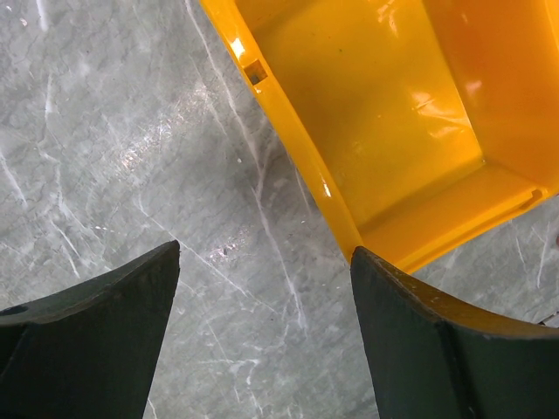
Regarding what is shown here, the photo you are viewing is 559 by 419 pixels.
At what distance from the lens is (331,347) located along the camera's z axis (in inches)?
10.24

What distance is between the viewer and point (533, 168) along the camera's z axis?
185mm

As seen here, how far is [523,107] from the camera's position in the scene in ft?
0.548

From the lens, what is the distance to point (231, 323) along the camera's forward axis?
24.8 cm

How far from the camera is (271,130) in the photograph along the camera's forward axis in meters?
0.209

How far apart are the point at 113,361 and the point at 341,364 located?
0.213 m

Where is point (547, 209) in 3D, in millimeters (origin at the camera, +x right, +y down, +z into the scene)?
(189, -1, 238)

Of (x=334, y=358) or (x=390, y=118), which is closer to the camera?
(x=390, y=118)

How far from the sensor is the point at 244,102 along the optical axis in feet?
0.667

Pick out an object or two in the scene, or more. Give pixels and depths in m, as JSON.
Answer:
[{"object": "yellow bin", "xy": [393, 113], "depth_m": 0.210}, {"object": "bare marble table", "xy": [131, 131], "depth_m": 0.204}]

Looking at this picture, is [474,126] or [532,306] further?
[532,306]

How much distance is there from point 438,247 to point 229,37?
154 millimetres

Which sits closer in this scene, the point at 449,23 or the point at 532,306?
the point at 449,23

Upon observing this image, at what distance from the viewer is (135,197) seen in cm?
21.6

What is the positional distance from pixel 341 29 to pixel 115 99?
0.447ft

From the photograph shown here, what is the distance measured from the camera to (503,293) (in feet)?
0.840

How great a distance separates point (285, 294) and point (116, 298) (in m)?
0.163

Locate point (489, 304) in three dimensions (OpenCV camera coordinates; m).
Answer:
(0.161, 0.071, 0.258)
